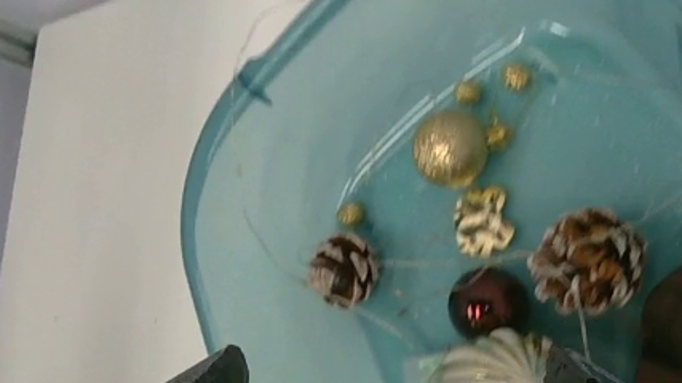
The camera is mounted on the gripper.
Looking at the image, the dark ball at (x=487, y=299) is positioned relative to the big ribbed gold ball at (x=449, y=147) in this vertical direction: down.
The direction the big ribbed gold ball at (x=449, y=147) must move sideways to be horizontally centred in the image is left.
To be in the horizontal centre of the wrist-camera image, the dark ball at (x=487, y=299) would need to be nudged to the left.
